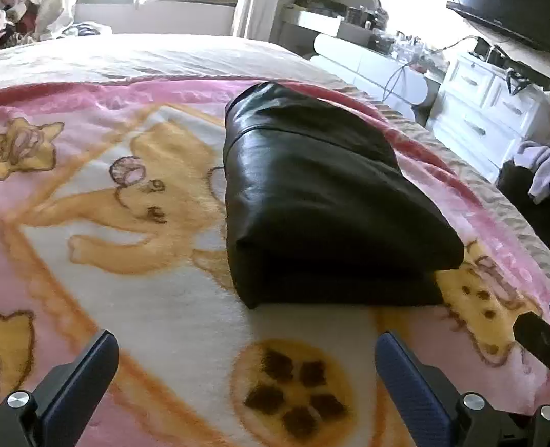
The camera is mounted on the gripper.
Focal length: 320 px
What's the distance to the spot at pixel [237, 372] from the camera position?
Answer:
195 millimetres
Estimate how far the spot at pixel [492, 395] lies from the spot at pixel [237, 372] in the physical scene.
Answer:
240 millimetres
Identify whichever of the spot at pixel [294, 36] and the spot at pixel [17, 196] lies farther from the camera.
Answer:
The spot at pixel [294, 36]
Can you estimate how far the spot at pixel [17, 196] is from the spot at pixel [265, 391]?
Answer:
334 millimetres
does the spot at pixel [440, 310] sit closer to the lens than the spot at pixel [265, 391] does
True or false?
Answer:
False
